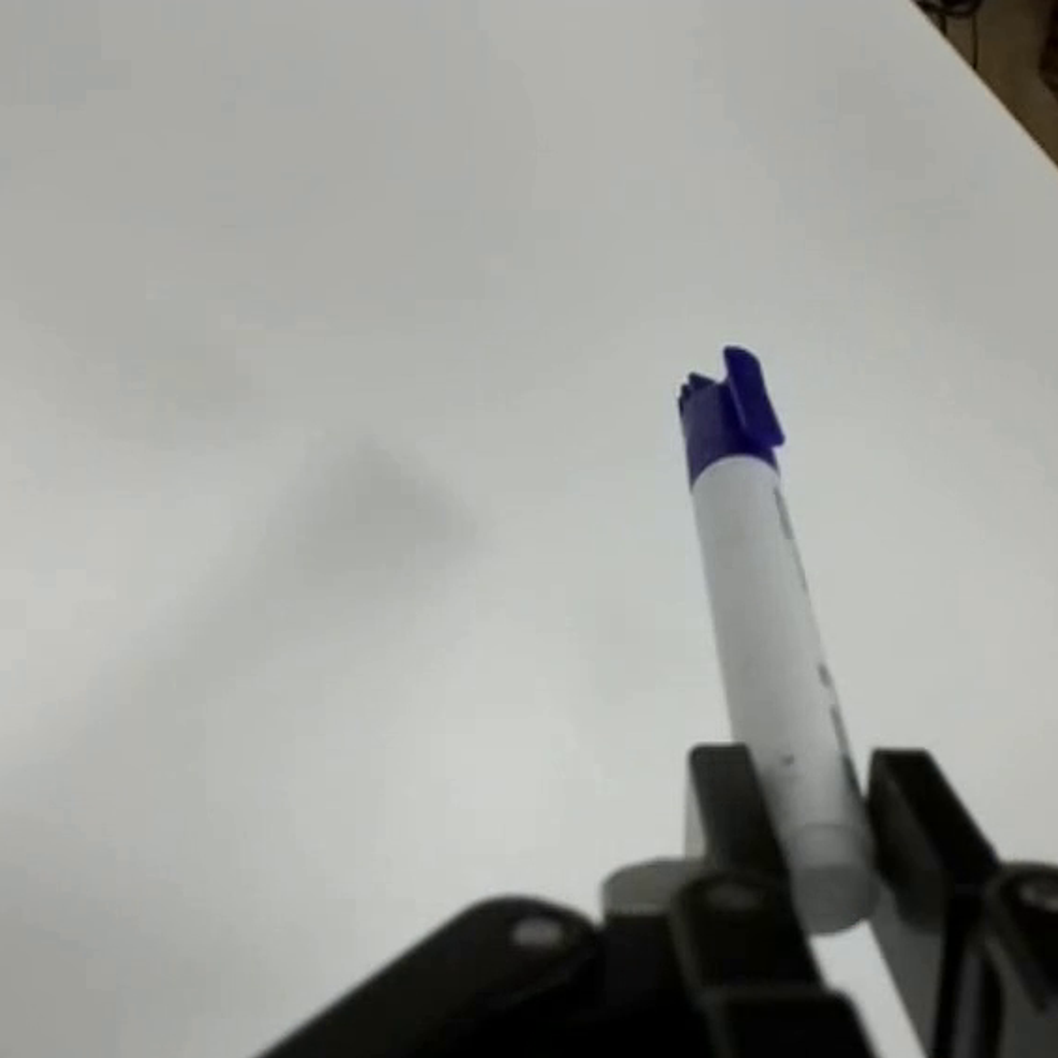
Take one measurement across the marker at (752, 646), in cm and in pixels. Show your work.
Real size ≈ 1.4 cm
Edges: (717, 655), (819, 632)
Apparent size = √((819 − 717)² + (655 − 632)²) = 105 px
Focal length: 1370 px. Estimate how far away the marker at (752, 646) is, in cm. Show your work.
Depth = focal length × real size / apparent size = 1370 × 1.4 / 105 = 18.3 cm
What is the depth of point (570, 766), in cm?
33.3
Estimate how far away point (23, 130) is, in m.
0.24
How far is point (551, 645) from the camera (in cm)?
32.9
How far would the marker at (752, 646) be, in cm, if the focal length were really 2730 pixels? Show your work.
Depth = focal length × real size / apparent size = 2730 × 1.4 / 105 = 36.4 cm
